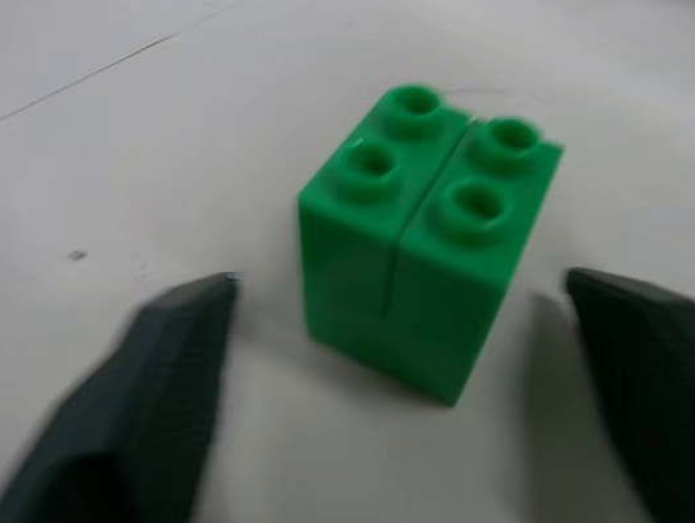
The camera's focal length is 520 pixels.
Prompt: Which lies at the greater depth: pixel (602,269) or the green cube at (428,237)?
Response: pixel (602,269)

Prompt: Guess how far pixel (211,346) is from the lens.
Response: approx. 8.6 centimeters

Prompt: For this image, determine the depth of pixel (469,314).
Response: approx. 7.0 centimeters

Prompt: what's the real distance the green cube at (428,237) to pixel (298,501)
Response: approx. 4.5 centimeters

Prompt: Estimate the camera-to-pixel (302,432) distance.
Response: approx. 8.5 centimeters

